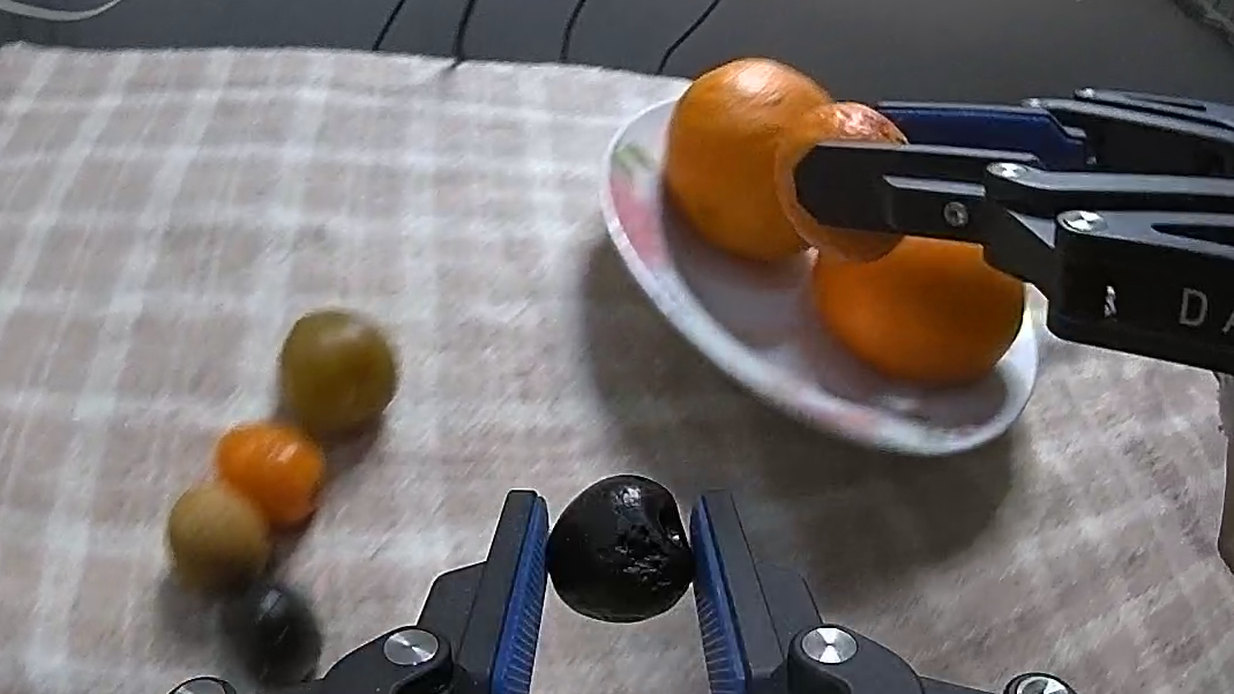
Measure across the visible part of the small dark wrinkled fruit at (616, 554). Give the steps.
True size ≈ 2.4 cm
Opposite edges: (595, 484), (636, 620)
Size in the image = √((636 - 595)² + (620 - 484)²) = 142 px
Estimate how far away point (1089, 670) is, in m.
0.184
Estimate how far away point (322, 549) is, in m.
0.159
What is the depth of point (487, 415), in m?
0.200
